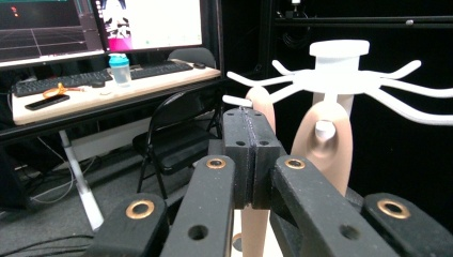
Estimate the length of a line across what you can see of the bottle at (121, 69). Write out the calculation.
Actual size ~ 8.3 cm
Opposite edges: (111, 71), (128, 68)
Apparent size = sqrt((128 - 111)**2 + (71 - 68)**2) = 17 px
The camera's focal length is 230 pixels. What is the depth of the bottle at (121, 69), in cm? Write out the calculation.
Distance = focal length * actual size / apparent size = 230 * 8.3 / 17 = 112.3 cm
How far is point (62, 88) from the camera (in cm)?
111.5
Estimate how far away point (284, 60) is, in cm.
140.6
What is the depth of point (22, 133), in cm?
76.2
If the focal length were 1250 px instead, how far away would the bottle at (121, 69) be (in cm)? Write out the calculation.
Distance = focal length * actual size / apparent size = 1250 * 8.3 / 17 = 610.3 cm
